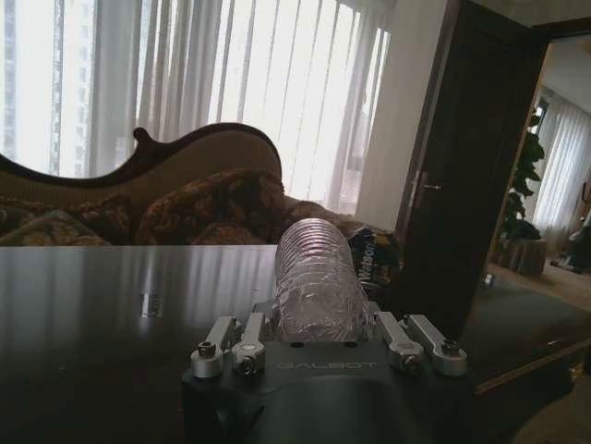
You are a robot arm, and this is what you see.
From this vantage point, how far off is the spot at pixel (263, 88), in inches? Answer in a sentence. Looking through the camera, the spot at pixel (263, 88) is about 103.3 inches away.
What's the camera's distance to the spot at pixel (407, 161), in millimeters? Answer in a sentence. The depth of the spot at pixel (407, 161) is 2366 millimeters.
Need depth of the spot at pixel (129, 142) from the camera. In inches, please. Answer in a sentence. Seen from the camera, the spot at pixel (129, 142) lies at a depth of 86.4 inches.
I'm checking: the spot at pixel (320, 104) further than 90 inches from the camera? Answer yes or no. yes
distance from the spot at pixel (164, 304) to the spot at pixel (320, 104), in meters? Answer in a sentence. A string stretched from the spot at pixel (164, 304) to the spot at pixel (320, 104) would measure 2.732 meters.
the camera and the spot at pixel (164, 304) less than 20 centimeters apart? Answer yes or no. no
